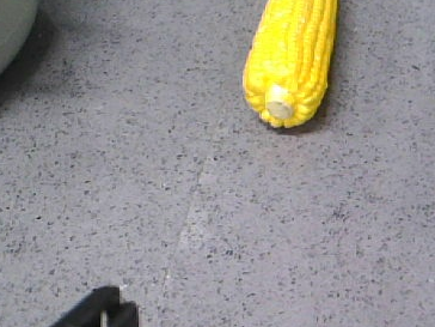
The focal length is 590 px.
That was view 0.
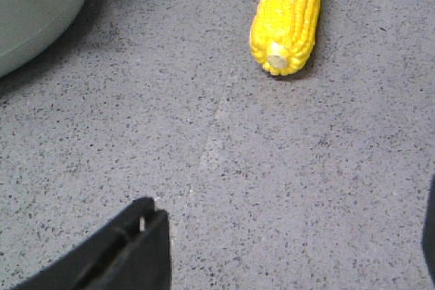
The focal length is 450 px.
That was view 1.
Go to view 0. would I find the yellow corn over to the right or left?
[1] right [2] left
1
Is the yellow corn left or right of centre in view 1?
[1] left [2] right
2
